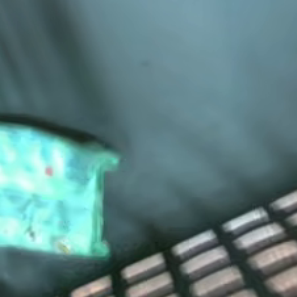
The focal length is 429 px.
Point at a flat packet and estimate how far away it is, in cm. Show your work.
Location: (17, 187)
Edge pixels: (9, 247), (23, 122)
Size in the image = sqrt((23 - 9)^2 + (247 - 122)^2) = 126 px
True size ≈ 7.7 cm
Distance from the camera = focal length * true size / size in the image = 429 * 7.7 / 126 = 26.2 cm
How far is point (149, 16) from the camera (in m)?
0.277
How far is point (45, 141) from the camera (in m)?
0.256
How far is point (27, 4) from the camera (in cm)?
26.7
